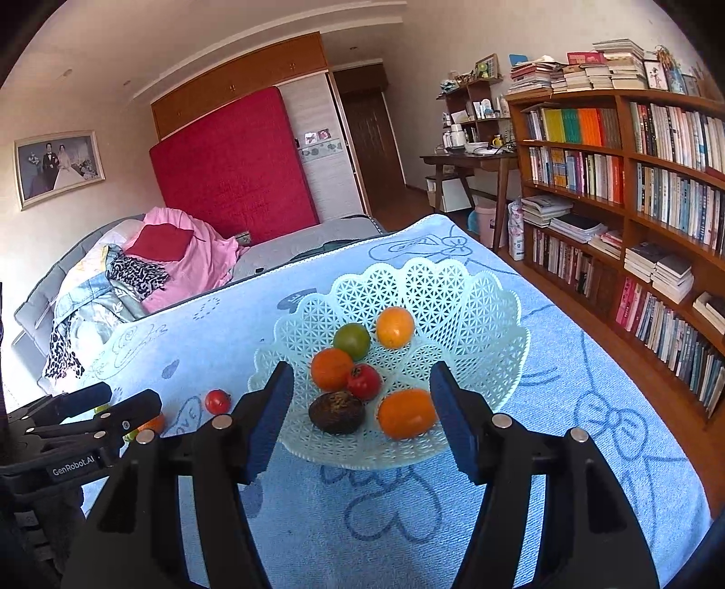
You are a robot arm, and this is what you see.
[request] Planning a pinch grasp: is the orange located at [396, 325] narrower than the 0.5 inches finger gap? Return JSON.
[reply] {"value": false}
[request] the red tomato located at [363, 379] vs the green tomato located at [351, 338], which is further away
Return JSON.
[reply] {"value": "green tomato"}
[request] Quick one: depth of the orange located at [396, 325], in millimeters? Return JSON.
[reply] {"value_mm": 247}
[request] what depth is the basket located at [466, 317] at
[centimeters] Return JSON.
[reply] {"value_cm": 23.7}
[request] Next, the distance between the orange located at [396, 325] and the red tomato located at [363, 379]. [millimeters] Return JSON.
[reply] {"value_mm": 62}
